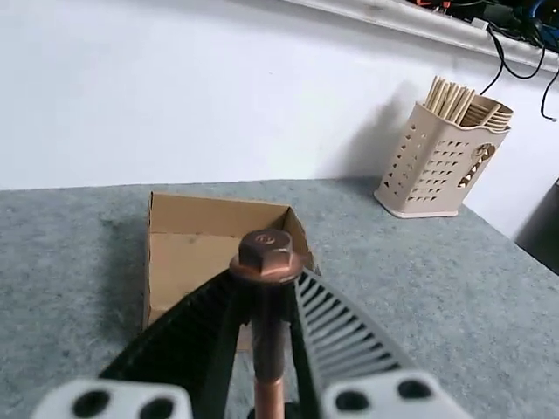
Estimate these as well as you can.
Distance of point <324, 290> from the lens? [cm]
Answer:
11.0
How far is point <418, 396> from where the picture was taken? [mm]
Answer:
74
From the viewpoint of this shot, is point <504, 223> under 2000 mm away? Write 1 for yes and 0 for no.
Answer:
1
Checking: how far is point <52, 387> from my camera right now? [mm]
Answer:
268
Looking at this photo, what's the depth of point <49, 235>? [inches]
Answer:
15.0
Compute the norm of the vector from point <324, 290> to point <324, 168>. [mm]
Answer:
533
